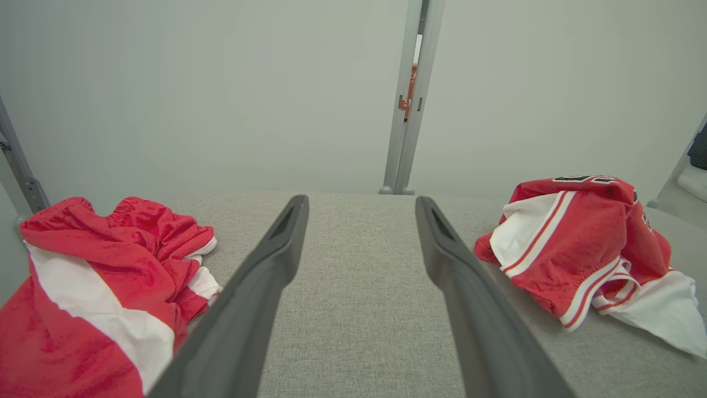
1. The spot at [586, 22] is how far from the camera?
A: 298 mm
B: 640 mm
B: 640 mm
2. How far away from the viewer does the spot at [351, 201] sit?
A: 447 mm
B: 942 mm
A: 447 mm
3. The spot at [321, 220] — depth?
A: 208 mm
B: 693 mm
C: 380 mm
C: 380 mm
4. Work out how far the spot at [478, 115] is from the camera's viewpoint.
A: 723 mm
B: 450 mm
A: 723 mm
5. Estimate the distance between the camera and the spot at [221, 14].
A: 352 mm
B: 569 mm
B: 569 mm
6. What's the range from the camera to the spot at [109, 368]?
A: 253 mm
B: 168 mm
B: 168 mm
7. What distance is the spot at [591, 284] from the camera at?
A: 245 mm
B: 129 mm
A: 245 mm
